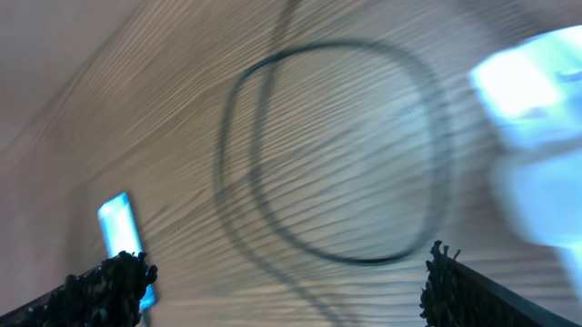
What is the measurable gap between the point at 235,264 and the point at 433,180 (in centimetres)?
21.9

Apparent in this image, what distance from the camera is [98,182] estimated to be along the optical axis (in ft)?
1.493

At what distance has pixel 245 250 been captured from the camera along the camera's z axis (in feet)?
1.032

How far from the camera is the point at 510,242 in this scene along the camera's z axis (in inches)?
7.81

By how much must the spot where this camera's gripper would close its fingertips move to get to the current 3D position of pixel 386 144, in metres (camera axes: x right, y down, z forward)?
(0.079, -0.049, 0.140)

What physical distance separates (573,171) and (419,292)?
0.138 metres

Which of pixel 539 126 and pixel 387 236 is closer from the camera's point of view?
pixel 539 126

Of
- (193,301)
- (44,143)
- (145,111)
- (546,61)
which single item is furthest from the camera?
(44,143)

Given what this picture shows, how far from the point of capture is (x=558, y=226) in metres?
0.141

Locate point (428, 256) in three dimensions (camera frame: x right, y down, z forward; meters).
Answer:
(0.108, 0.073, 0.225)

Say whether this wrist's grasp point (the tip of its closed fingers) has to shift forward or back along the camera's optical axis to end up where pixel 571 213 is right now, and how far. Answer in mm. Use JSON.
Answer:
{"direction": "forward", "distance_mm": 43}

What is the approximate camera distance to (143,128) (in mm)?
391

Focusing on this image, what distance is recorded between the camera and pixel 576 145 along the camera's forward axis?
0.141m

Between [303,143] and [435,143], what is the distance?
110 millimetres

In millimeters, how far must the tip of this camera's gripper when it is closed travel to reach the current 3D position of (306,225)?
184

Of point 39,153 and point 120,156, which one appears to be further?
point 39,153

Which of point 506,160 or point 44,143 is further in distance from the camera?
point 44,143

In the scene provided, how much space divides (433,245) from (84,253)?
0.535 meters

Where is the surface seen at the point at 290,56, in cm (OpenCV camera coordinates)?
(0.2, -9.8, 27.3)

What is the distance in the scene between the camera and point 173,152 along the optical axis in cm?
36.3

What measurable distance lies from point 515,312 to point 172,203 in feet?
1.195

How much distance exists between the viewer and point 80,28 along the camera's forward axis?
394 mm

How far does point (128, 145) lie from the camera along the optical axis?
408 millimetres

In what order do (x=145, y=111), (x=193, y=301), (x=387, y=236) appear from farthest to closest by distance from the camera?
1. (x=145, y=111)
2. (x=193, y=301)
3. (x=387, y=236)

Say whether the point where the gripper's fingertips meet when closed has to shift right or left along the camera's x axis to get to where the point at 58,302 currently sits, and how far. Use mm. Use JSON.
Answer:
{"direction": "left", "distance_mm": 47}

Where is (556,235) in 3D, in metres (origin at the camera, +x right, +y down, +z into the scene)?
(0.131, 0.036, 0.143)

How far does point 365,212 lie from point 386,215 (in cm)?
1.8
